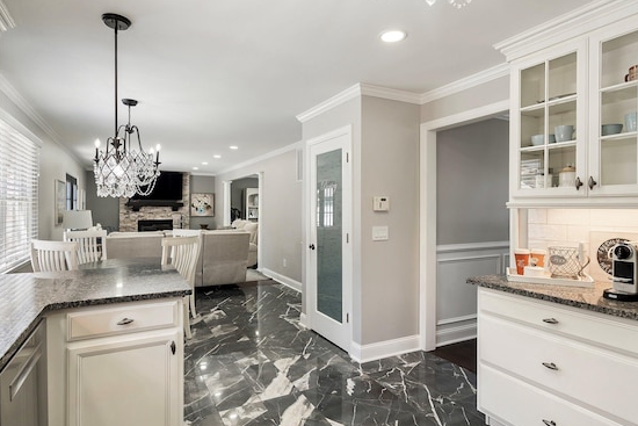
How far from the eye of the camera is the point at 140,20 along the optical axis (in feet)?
7.04

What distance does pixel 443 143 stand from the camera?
3705 millimetres

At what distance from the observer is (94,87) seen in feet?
10.8

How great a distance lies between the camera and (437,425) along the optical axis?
7.35 ft

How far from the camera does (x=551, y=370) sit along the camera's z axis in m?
1.88

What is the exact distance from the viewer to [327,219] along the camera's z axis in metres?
3.73

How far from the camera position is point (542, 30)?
2.27 metres

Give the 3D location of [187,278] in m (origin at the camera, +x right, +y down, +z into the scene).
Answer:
(-1.37, 0.68, 3.79)

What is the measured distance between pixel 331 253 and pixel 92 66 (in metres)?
2.55

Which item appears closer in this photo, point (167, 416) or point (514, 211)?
point (167, 416)

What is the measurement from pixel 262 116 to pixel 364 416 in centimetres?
333

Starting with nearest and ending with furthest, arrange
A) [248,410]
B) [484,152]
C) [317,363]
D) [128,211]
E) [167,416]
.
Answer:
[167,416] → [248,410] → [317,363] → [484,152] → [128,211]

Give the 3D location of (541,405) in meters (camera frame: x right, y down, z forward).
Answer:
(1.16, 1.01, 1.92)

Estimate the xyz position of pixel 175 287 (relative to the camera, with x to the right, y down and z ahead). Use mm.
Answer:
(-759, 394, 1920)

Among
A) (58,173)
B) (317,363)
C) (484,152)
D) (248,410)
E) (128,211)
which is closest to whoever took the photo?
(248,410)

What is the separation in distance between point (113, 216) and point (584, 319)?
35.5 feet

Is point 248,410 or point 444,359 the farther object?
point 444,359

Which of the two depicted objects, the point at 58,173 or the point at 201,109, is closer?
the point at 201,109

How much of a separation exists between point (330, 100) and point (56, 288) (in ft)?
9.00

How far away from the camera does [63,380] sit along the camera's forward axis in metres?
1.59

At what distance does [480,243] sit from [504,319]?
196cm

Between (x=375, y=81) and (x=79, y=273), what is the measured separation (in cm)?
266

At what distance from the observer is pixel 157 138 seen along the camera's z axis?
578 cm
